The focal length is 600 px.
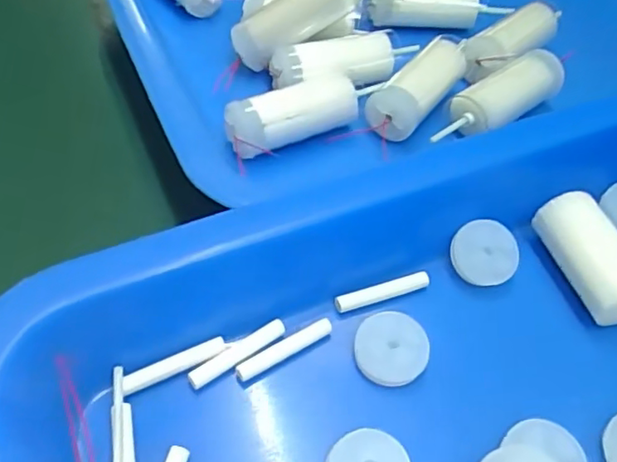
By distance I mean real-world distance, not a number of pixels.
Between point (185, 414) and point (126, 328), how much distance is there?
0.092ft

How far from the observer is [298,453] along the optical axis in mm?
159

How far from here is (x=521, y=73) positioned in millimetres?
242

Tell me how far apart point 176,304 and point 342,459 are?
0.06m

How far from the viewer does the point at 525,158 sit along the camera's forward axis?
0.648 feet

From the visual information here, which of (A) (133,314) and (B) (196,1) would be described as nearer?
(A) (133,314)

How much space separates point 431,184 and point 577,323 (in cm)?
6.4

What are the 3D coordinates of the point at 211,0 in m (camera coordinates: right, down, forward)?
(-0.046, -0.109, 0.283)

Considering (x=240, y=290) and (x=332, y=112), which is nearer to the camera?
(x=240, y=290)

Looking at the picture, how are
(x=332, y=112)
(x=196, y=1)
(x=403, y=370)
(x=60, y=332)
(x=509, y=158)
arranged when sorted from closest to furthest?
(x=60, y=332) < (x=403, y=370) < (x=509, y=158) < (x=332, y=112) < (x=196, y=1)

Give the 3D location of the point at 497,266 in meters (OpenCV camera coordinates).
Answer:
(0.060, 0.011, 0.191)

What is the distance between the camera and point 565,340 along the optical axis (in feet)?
0.61

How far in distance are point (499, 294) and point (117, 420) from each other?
121 millimetres

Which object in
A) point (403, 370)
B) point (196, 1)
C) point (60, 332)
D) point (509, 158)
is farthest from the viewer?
point (196, 1)

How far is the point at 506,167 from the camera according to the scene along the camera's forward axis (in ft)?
0.64

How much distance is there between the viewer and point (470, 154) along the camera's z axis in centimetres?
19.2

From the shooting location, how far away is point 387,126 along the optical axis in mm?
233

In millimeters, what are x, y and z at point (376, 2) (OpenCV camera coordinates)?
(31, -105, 277)

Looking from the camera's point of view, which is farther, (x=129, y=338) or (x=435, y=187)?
(x=435, y=187)

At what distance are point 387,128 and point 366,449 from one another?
0.13 metres

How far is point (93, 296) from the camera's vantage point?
0.15 m

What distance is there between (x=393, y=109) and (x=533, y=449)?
5.15 inches

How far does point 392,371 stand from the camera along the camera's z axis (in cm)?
17.0
